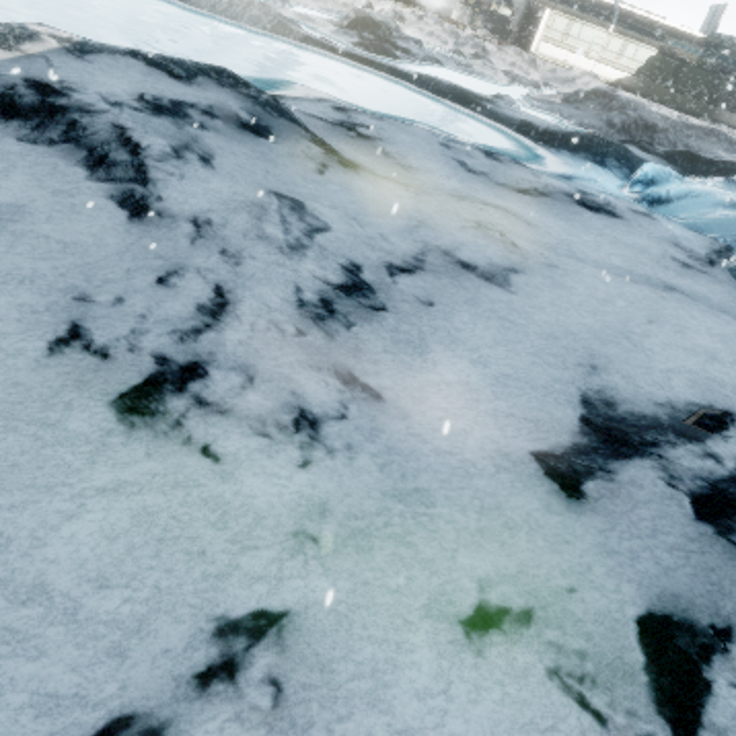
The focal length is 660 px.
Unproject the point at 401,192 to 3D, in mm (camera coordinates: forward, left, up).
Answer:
(8905, -485, 2471)

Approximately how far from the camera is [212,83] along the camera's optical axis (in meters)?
8.74

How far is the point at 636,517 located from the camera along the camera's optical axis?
427 cm

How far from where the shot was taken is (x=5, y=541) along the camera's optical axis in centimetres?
304

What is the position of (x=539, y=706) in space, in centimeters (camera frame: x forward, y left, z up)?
(300, -75, -143)

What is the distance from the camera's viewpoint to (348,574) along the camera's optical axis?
334cm

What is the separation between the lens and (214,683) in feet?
8.96

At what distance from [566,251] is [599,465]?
516cm

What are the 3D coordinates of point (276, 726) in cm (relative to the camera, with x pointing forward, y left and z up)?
(265, 32, -129)

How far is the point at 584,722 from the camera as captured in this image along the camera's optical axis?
2.98 meters

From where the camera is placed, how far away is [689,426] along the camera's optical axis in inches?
216

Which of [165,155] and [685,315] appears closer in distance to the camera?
[165,155]

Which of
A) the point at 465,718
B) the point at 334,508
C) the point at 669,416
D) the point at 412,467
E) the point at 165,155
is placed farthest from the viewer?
the point at 165,155

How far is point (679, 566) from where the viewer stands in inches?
155

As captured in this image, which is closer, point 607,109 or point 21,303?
point 21,303

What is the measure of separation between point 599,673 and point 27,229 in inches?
192

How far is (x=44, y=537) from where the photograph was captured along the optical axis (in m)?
3.10

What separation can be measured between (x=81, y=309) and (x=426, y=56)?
2490 cm

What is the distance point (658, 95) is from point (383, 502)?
42199 millimetres

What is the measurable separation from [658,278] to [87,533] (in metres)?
8.77

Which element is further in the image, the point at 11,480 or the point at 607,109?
the point at 607,109

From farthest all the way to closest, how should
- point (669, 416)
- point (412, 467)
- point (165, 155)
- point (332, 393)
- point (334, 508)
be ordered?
1. point (165, 155)
2. point (669, 416)
3. point (332, 393)
4. point (412, 467)
5. point (334, 508)

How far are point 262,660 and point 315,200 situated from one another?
5.37 meters
